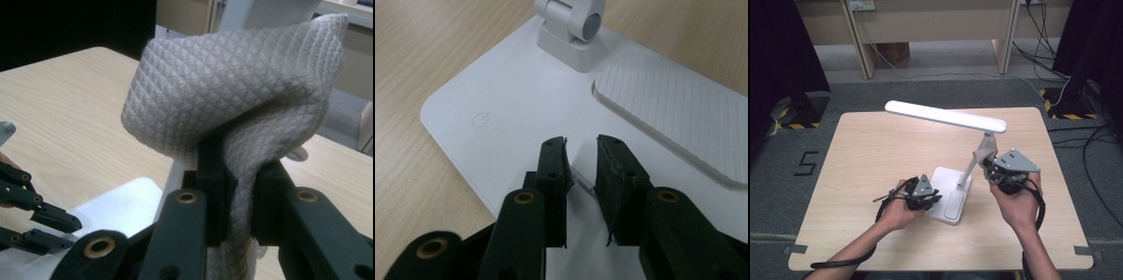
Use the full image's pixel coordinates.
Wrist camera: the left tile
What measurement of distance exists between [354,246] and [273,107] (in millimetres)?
43

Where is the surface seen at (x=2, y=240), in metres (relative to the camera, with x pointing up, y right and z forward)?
(-0.078, -0.141, 0.208)

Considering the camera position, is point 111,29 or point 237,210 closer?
point 237,210

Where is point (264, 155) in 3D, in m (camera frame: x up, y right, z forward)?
(-0.005, 0.025, 0.079)

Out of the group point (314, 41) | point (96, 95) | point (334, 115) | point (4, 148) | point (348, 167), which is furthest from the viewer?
point (334, 115)

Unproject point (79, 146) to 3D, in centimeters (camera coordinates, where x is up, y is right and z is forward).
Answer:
(-0.9, -15.3, 38.2)

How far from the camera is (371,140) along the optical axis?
4.746 ft

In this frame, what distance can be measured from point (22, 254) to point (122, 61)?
1.573ft

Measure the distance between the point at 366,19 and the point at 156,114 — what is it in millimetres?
1487

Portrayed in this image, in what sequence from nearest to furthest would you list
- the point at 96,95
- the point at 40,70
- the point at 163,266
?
the point at 163,266
the point at 96,95
the point at 40,70

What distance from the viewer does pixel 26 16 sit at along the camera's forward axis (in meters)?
0.895

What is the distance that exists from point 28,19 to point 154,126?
1048 millimetres

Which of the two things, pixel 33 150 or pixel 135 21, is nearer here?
pixel 33 150

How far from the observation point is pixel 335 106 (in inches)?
76.01

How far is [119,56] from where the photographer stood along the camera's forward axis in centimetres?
64.1

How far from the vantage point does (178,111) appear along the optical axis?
8.2 centimetres

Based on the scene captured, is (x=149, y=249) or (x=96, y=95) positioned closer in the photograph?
(x=149, y=249)

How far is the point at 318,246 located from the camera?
5.0 centimetres

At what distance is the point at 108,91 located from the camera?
1.666 ft

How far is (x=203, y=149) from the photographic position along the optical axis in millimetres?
87

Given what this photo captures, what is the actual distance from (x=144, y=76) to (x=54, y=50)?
105.9cm

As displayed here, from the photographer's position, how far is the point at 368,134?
1.458 meters

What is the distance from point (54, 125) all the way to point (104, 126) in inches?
2.89
